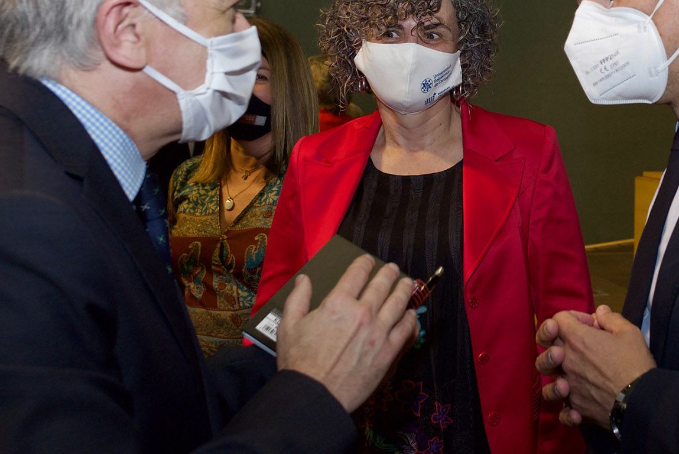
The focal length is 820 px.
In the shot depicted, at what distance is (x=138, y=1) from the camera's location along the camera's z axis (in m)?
1.07

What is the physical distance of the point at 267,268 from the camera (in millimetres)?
2083

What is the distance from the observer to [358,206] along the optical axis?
2.03 metres

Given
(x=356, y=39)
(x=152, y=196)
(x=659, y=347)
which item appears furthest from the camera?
(x=356, y=39)

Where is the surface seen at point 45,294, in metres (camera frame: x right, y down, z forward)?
(-0.29, 0.06, 0.86)

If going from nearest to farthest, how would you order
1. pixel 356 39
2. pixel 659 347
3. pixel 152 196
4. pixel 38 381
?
pixel 38 381 → pixel 659 347 → pixel 152 196 → pixel 356 39

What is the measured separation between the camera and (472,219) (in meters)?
1.88

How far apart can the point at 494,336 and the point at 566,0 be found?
5458 mm

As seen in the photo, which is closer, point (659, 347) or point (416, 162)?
point (659, 347)

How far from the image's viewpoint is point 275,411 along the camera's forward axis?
1002 mm

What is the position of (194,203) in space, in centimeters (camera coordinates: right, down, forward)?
(-44, -8, 257)

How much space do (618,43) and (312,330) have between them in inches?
29.6

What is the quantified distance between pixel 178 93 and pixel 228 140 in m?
1.52

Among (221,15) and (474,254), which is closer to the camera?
(221,15)

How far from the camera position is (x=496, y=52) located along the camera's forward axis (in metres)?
2.20

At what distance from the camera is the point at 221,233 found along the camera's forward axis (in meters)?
2.44

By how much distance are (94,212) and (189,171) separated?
5.81 ft

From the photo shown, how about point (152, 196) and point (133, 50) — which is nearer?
point (133, 50)

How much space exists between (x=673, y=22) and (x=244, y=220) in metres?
1.44

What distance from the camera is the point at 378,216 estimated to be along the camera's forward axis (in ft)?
6.52

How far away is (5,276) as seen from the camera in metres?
0.84

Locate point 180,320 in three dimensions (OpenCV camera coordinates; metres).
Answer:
(-0.20, 0.12, 1.08)

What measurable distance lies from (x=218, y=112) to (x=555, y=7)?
6.03m
